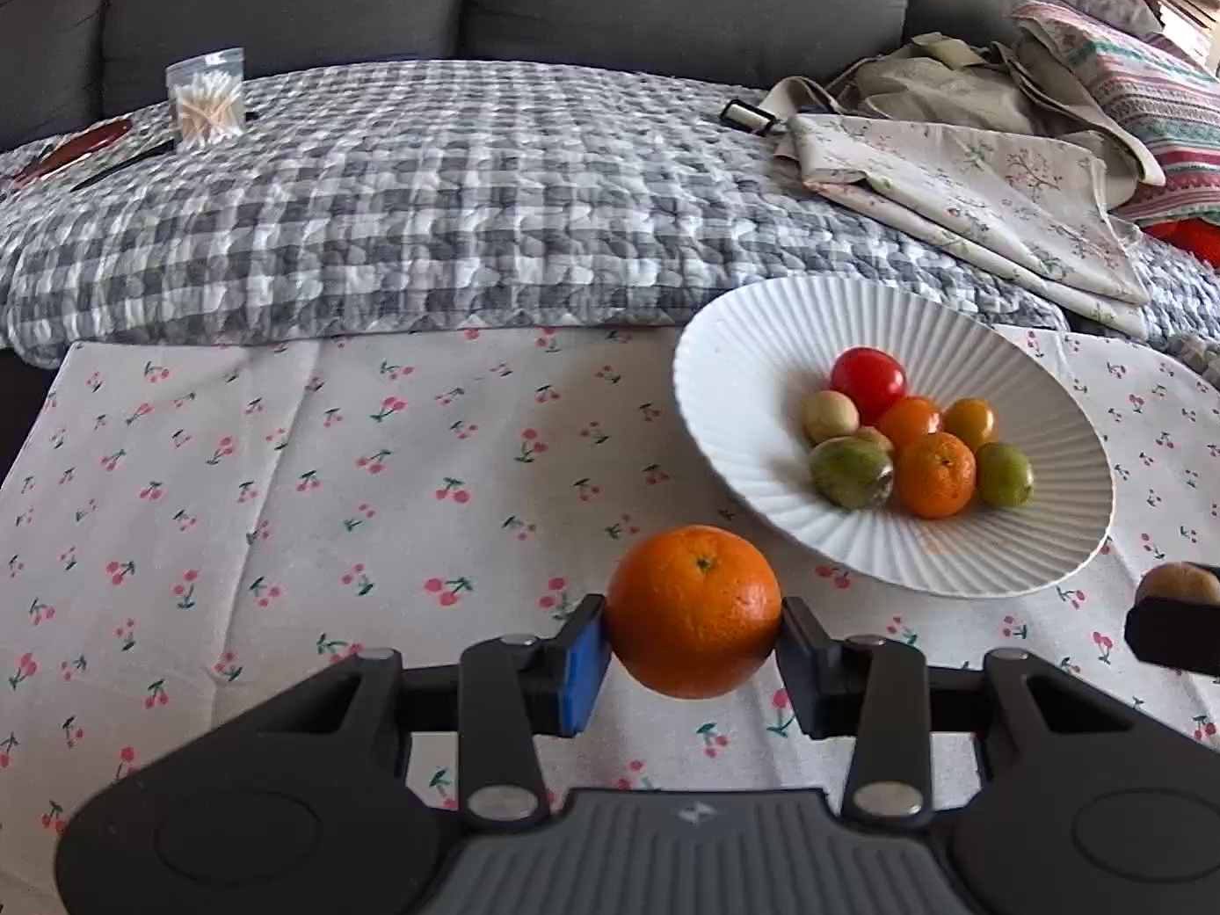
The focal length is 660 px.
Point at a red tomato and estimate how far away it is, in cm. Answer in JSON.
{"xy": [867, 375], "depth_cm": 31.1}
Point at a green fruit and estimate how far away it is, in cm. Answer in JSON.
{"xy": [852, 470], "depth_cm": 25.7}
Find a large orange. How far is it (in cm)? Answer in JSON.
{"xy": [691, 597], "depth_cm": 13.0}
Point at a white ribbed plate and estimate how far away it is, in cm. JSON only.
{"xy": [758, 347], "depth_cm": 32.8}
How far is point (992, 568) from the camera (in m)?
0.24
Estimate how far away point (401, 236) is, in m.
0.33
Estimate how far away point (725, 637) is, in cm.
12.8
